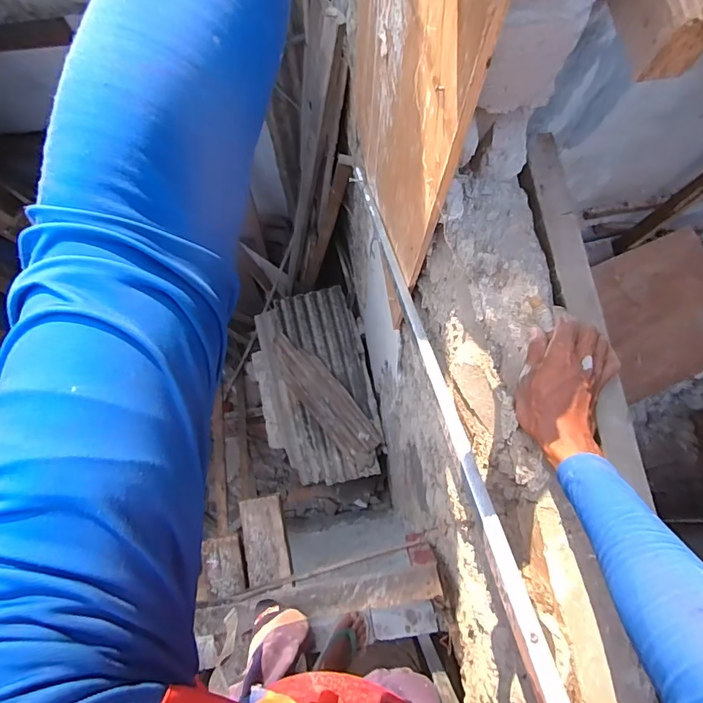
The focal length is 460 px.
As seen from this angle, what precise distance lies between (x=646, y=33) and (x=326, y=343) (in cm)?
235.7

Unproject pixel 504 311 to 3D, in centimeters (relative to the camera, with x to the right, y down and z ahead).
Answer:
(18.0, -4.7, 53.6)

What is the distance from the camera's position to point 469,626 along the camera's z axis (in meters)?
0.93

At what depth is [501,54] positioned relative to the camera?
39.0cm

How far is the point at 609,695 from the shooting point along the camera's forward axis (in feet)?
1.48

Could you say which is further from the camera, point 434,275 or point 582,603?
point 434,275

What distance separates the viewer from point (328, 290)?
8.980ft

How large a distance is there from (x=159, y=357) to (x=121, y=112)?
0.309 ft

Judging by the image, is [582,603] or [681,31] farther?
[582,603]

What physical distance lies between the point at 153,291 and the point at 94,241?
1.10 inches

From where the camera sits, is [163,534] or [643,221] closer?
[163,534]

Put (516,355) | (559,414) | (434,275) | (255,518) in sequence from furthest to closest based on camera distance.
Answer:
(255,518) → (434,275) → (516,355) → (559,414)

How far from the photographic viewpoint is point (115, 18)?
0.18m

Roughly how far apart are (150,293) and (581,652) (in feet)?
1.73

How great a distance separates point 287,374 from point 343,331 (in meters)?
0.41

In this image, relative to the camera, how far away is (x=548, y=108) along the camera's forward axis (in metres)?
1.02

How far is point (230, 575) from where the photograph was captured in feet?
4.31

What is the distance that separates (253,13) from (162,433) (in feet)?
0.61

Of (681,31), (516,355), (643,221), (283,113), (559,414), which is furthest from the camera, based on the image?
(283,113)

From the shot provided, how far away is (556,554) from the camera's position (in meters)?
0.47

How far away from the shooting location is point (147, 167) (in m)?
0.18

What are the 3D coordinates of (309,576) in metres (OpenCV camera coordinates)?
(-0.100, 0.541, 1.096)

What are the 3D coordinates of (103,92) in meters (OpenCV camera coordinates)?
(-0.093, -0.097, 0.171)
